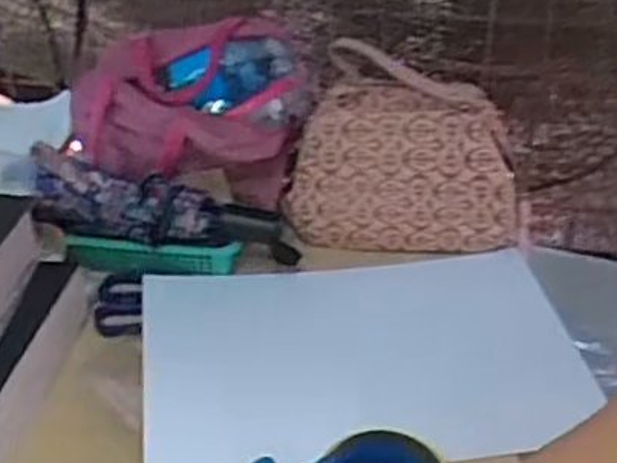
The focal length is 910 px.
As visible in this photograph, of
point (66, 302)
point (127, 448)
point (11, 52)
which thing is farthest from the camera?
point (11, 52)

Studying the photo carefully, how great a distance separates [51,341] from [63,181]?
0.507 ft

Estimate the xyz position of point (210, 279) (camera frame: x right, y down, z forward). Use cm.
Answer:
(-10.2, 5.0, 94.2)

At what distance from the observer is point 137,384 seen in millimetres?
808

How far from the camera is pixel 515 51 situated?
41.36 inches

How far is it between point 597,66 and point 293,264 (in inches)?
17.23

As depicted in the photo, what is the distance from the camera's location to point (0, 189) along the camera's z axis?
0.86 meters

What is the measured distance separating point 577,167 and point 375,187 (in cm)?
31.4

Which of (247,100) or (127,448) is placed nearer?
(127,448)

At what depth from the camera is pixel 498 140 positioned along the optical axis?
923 millimetres

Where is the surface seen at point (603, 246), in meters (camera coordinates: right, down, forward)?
(0.366, 0.017, 1.139)

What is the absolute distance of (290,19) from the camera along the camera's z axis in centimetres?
101.4

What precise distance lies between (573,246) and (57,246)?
0.63 metres

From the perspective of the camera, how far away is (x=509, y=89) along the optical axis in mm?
1080

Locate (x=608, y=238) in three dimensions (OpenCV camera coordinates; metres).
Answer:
(0.370, 0.008, 1.135)

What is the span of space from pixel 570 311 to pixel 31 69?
2.316 ft

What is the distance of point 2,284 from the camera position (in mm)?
825

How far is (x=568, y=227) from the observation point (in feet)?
3.72

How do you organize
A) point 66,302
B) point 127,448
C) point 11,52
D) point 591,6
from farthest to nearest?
point 11,52, point 591,6, point 66,302, point 127,448

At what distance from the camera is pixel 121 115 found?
0.94 m

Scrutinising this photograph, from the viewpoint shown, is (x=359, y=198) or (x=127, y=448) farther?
(x=359, y=198)

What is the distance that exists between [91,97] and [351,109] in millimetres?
280

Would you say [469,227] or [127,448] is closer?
[127,448]
